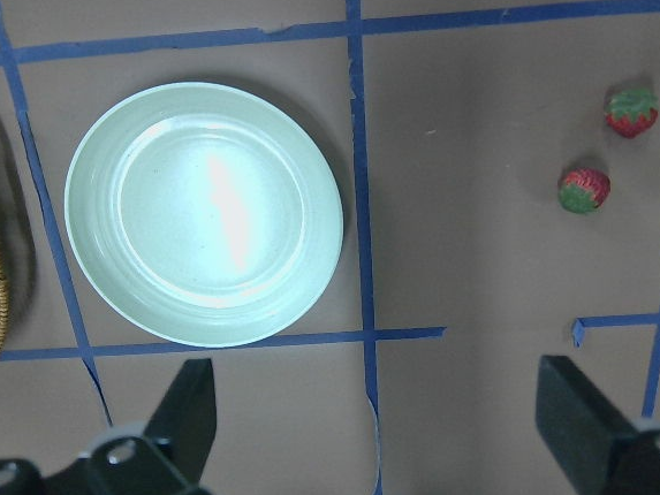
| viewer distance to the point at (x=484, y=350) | 446 millimetres |
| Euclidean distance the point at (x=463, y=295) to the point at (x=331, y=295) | 105 millimetres |
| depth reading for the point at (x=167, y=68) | 368 millimetres |
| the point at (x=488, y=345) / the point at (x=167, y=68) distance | 326 millimetres |
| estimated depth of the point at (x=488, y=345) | 444 millimetres |
